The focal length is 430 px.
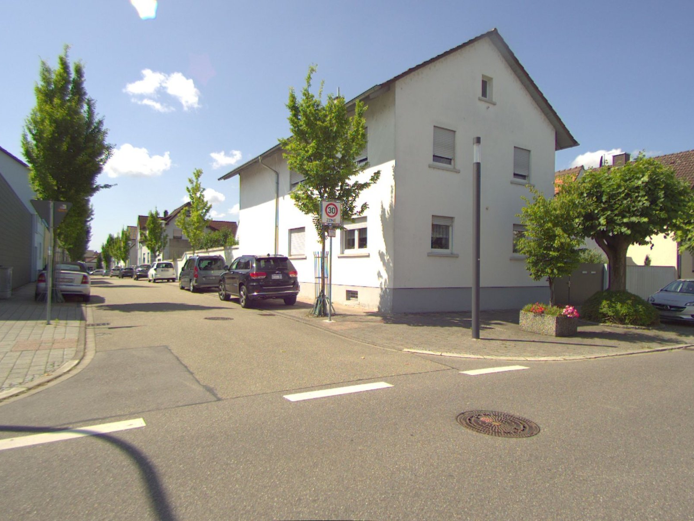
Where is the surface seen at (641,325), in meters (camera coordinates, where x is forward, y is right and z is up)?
(13.02, 8.68, -1.86)

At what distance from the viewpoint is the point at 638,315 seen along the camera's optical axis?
13113 mm

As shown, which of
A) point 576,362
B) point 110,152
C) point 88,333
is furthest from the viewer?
point 110,152

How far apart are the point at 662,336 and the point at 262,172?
1748cm

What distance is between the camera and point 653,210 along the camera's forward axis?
12.8 meters

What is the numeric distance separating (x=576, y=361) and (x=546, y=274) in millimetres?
3680

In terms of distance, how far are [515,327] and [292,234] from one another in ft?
34.8

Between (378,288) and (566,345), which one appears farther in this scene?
(378,288)

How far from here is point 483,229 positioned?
15566 millimetres

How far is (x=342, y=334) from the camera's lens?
995 cm

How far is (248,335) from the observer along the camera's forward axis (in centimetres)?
894

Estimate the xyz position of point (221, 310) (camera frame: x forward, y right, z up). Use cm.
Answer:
(1340, -399, -151)

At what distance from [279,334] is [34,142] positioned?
10.3 m

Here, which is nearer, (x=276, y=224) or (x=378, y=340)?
(x=378, y=340)

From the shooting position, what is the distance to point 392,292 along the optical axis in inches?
524

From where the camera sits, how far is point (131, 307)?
44.6 feet

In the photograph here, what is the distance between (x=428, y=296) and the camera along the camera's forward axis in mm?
14158

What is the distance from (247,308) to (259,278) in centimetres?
121

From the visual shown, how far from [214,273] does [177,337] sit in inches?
500

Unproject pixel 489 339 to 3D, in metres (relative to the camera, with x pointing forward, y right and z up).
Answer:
(10.00, 3.26, -1.74)

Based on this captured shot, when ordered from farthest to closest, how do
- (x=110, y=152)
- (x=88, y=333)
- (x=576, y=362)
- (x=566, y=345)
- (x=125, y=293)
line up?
(x=125, y=293) > (x=110, y=152) > (x=566, y=345) > (x=88, y=333) > (x=576, y=362)

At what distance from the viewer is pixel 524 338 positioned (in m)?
10.4

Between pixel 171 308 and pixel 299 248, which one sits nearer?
pixel 171 308
